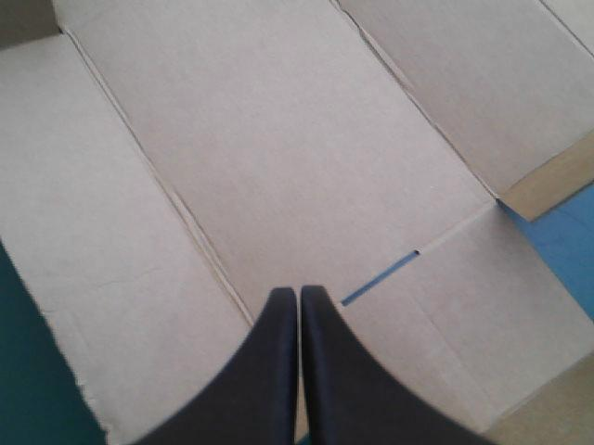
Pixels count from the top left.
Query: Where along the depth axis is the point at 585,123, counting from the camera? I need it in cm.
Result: The depth is 30.6 cm.
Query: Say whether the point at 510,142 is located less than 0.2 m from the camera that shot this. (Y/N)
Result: N
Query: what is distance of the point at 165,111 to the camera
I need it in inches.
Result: Roughly 13.2 in.
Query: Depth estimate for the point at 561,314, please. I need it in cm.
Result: Its depth is about 28.2 cm.
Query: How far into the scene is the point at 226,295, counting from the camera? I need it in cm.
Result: Approximately 30.3 cm.
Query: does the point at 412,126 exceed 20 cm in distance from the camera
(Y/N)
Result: Y
